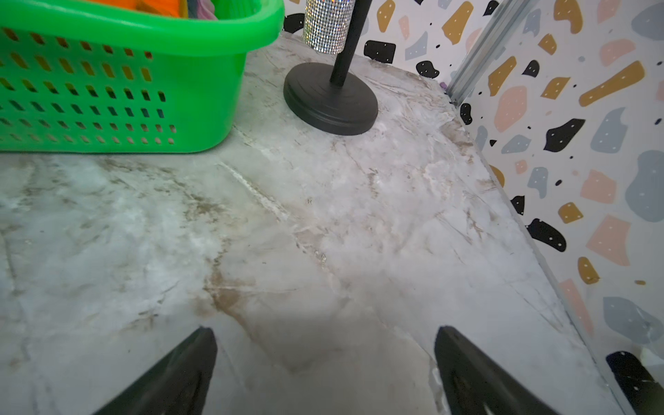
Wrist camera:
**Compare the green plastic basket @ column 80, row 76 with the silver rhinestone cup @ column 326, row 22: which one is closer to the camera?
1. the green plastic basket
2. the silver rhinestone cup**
1.

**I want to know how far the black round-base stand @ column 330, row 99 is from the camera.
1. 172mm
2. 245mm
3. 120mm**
2.

